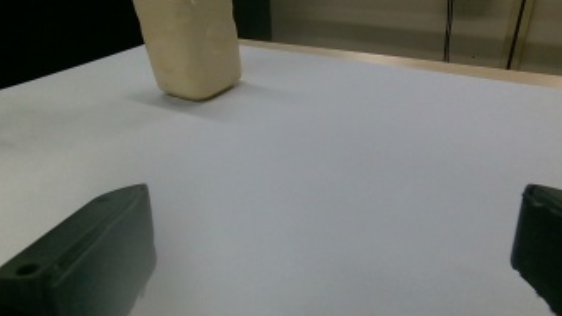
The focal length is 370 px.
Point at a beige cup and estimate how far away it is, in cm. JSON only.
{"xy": [185, 17], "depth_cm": 35.9}
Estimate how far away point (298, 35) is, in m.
1.739
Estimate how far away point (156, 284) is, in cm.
20.1
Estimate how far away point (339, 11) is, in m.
1.577
